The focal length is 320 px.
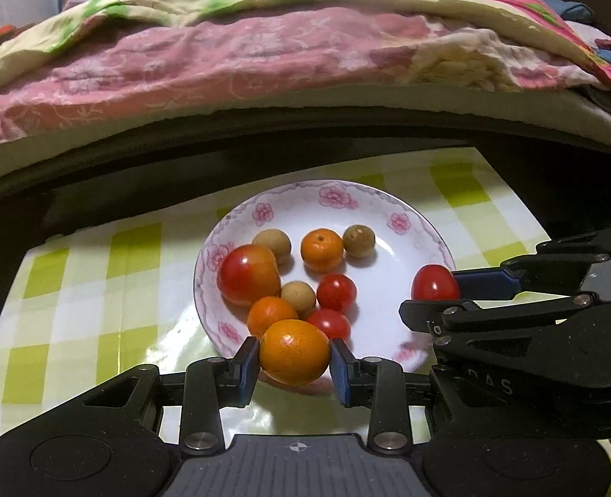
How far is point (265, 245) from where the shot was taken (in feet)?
0.768

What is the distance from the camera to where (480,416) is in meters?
0.061

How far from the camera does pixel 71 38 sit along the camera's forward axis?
20.1cm

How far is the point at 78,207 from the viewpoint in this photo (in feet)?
0.930

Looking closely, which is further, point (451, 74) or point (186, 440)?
point (451, 74)

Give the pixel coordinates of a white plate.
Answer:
(406, 239)

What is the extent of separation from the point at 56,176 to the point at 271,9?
0.278 m

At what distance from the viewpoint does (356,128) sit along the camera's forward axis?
301 millimetres

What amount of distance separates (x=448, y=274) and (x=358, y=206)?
0.117 metres

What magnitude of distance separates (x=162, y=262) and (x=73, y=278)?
9.9 centimetres

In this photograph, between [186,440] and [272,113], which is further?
[272,113]

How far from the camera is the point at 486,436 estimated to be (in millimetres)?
53

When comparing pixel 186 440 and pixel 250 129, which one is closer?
pixel 186 440

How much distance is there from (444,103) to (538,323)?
0.268m

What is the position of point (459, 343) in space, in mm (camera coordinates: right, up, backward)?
(61, -36, -112)

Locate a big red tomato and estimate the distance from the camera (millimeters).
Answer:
(249, 274), 201 millimeters

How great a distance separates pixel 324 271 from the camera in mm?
237

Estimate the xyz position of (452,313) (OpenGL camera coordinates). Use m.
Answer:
(0.068, -0.029, -0.134)

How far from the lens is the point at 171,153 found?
27.7 centimetres
